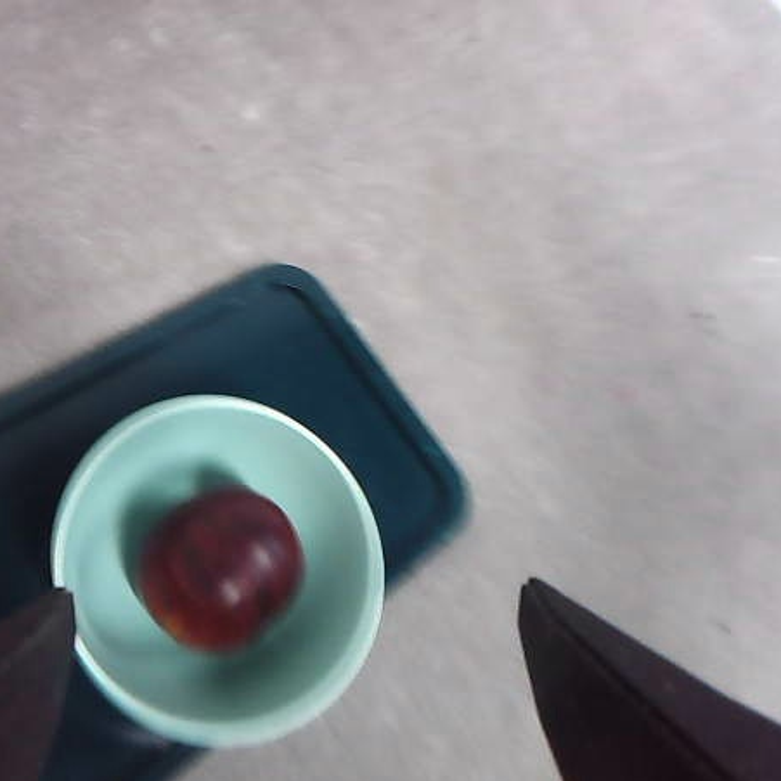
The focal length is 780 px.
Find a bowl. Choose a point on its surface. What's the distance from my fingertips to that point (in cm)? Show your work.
Where the fingertips would meet: pixel (306, 605), depth ≈ 12.3 cm
Bowl: pixel (118, 627), depth ≈ 31.2 cm
Ahead = object depth - fingertip depth = 31.2 - 12.3 = 18.9 cm
Right of the fingertips ≈ -7.3 cm
Down from the fingertips ≈ 5.4 cm
Straight-line distance = √(ahead² + right² + down²) = √(18.9² + (-7.3)² + 5.4²) = 21.0 cm
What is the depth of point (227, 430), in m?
0.32
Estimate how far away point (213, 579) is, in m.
0.29
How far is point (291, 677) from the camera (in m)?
0.30
